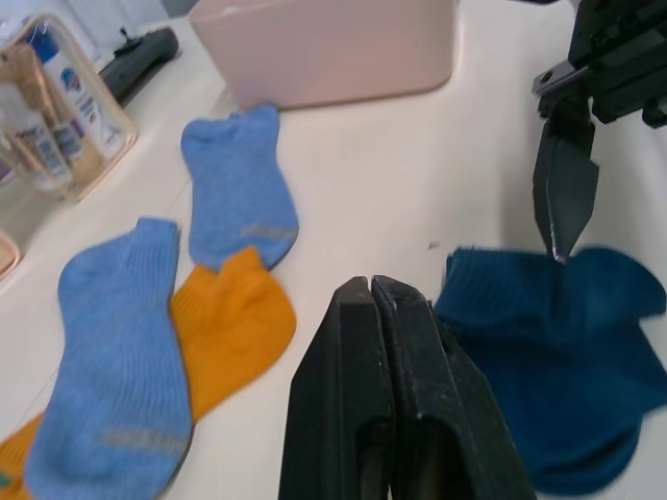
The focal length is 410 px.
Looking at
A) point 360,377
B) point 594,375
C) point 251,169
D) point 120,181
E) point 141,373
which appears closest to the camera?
point 360,377

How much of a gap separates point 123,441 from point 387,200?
206 millimetres

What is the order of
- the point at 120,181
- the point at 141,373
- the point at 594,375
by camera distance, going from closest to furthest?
the point at 594,375 → the point at 141,373 → the point at 120,181

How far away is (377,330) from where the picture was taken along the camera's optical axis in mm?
70

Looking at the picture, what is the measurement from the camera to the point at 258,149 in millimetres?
363

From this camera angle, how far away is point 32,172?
0.372 m

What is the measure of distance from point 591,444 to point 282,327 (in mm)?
152

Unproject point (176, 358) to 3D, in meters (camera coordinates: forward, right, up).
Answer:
(0.237, -0.091, -0.063)

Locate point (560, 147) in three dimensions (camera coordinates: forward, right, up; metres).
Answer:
(0.168, 0.093, 0.042)

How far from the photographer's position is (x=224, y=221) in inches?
12.01

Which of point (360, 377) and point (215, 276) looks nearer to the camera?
point (360, 377)

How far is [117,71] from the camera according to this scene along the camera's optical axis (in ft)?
1.752

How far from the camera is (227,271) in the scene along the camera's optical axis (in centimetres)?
25.5

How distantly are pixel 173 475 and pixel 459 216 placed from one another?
21.0 centimetres

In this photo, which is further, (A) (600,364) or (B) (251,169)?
(B) (251,169)

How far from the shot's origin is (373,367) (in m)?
0.063

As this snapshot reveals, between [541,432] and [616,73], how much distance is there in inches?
5.55

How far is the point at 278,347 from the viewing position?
228mm

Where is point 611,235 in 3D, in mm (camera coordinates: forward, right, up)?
(213, 144, 7)

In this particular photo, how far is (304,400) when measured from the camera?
0.062m

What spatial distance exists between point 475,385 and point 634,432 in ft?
0.455

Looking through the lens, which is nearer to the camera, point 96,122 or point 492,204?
point 492,204

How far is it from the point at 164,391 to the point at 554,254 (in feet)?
0.671
